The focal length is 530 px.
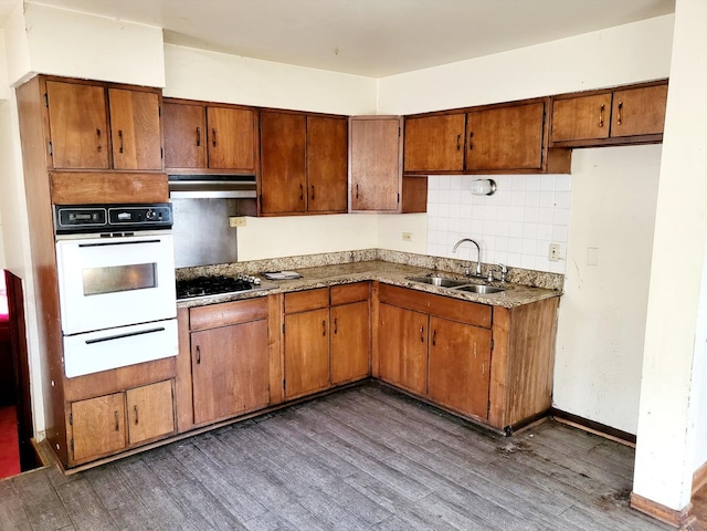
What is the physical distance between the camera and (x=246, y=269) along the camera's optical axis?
4160mm

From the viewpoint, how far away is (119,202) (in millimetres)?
2957

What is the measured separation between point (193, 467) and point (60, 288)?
1.25m

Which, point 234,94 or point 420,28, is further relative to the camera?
point 234,94

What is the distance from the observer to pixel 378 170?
4316 mm

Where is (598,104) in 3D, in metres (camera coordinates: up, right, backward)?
(0.94, 1.43, -3.10)

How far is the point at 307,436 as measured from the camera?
11.3ft

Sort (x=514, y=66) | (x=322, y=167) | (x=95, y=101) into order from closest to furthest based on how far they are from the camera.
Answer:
1. (x=95, y=101)
2. (x=514, y=66)
3. (x=322, y=167)

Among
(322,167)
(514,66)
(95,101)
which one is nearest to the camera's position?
(95,101)

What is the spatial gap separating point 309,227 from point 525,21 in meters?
2.31

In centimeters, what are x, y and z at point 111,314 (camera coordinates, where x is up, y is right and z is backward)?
(-27, -134, -293)

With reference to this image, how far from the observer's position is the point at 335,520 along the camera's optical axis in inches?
102

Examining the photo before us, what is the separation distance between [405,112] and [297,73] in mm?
924

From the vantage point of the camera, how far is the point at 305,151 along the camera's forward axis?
161 inches

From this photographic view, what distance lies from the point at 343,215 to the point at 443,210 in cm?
92

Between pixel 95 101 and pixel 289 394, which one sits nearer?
pixel 95 101

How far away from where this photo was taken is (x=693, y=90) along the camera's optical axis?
2318mm

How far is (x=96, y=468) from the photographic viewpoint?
9.92 feet

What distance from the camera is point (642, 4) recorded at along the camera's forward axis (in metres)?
2.70

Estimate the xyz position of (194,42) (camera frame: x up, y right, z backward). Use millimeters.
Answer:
(1440, -1026, -3428)

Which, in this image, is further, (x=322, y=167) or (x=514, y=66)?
(x=322, y=167)

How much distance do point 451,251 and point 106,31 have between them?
2.83 meters

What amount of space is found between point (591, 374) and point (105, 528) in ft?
9.73
